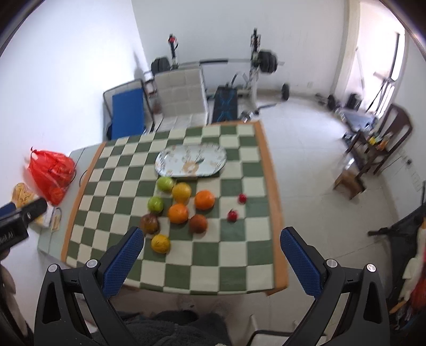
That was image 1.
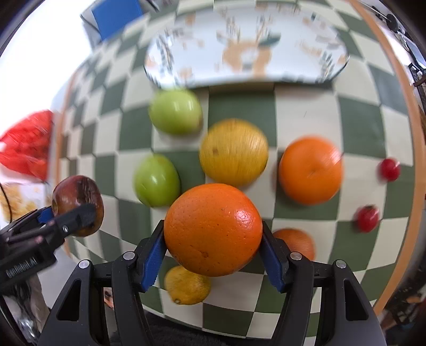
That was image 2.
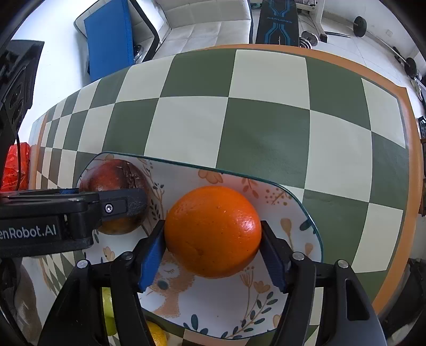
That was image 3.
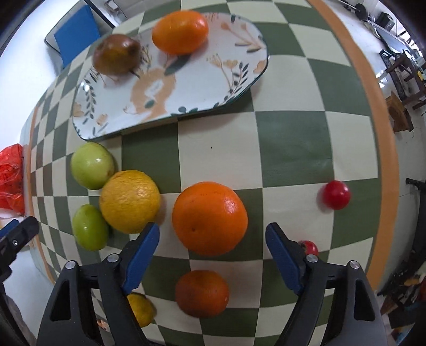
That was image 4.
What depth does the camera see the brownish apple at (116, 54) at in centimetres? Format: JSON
{"value_cm": 12}
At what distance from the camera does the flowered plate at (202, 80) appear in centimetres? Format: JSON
{"value_cm": 15}
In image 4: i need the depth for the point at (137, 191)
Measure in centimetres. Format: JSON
{"value_cm": 12}
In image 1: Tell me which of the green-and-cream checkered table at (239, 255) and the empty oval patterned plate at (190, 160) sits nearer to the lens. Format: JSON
{"value": "green-and-cream checkered table"}
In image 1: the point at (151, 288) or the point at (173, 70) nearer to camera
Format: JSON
{"value": "point at (151, 288)"}
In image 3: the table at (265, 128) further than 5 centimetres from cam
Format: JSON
{"value": true}
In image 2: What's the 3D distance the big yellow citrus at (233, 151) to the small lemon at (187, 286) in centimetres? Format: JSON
{"value_cm": 15}
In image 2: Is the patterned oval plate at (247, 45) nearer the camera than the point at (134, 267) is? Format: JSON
{"value": false}
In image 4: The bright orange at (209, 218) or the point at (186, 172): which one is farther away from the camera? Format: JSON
{"value": "point at (186, 172)"}
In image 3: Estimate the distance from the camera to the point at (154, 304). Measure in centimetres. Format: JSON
{"value_cm": 13}
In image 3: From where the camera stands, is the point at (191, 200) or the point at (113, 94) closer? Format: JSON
{"value": "point at (191, 200)"}
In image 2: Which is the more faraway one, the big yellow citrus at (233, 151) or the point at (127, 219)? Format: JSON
{"value": "point at (127, 219)"}
